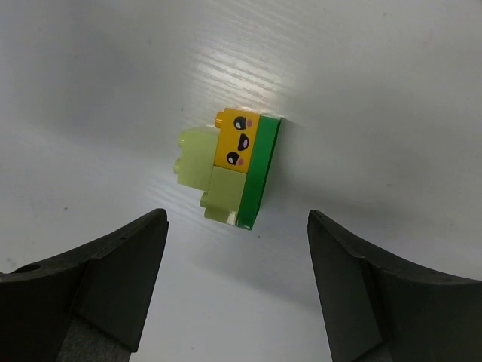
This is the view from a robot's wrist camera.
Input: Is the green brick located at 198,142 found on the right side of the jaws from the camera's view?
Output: no
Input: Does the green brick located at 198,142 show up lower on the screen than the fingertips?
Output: no
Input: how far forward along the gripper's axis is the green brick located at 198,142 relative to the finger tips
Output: approximately 1.4 inches
